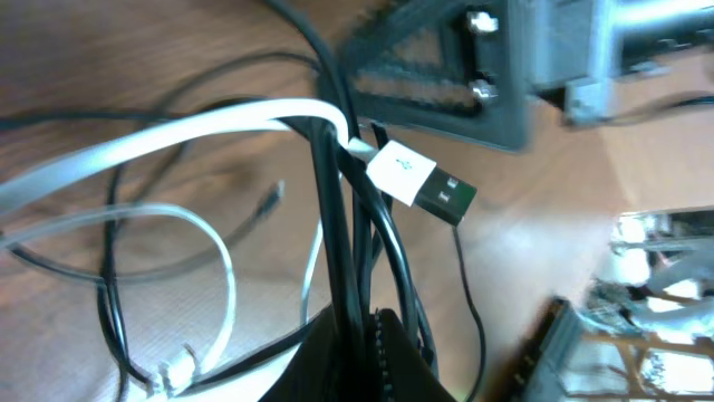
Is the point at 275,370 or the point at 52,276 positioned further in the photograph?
the point at 275,370

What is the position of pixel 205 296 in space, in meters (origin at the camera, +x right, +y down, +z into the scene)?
(-0.115, 0.071, 0.269)

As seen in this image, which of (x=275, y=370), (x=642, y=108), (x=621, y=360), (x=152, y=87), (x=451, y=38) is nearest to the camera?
(x=451, y=38)

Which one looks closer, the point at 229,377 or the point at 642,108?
the point at 229,377

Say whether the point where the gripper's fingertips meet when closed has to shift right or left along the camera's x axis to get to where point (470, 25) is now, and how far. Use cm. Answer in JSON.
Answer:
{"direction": "right", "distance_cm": 3.4}

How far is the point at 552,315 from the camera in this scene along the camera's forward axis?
514 millimetres

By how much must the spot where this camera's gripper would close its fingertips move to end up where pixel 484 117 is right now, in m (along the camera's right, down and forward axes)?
(0.042, -0.061, 0.025)

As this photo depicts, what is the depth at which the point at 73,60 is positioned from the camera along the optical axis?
0.785ft

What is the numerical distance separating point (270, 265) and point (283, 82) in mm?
163

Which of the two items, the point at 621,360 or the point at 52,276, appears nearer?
the point at 52,276

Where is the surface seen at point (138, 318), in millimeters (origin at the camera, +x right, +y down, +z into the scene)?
(-149, 79, 243)

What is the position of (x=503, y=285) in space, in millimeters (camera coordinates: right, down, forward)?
(188, 109, 472)

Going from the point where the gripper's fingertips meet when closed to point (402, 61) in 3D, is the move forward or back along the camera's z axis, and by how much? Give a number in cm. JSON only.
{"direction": "forward", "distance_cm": 2.8}

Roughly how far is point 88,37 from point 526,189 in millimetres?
523

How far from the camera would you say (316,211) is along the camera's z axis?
12.98 inches

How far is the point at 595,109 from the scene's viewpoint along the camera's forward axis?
12.1cm

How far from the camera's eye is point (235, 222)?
288 millimetres

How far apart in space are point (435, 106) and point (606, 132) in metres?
0.751

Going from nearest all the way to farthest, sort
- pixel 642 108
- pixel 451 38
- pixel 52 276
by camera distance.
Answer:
pixel 451 38
pixel 52 276
pixel 642 108

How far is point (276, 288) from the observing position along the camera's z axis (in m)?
0.300

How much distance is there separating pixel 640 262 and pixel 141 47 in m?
3.120

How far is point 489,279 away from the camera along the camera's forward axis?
1.500ft

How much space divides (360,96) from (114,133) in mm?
206

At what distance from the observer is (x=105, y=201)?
9.46 inches

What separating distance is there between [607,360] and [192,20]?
2543 mm

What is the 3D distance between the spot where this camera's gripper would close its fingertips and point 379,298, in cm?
26.9

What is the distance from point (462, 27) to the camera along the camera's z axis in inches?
4.38
